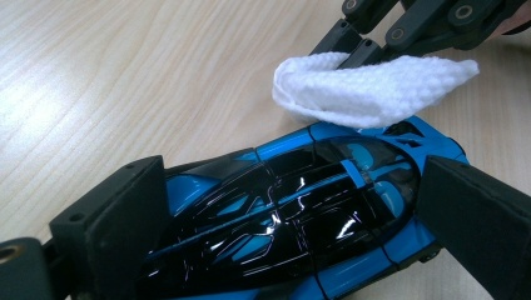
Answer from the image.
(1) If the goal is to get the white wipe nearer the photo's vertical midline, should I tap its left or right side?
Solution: Right
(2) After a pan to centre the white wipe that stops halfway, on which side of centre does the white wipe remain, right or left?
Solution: Right
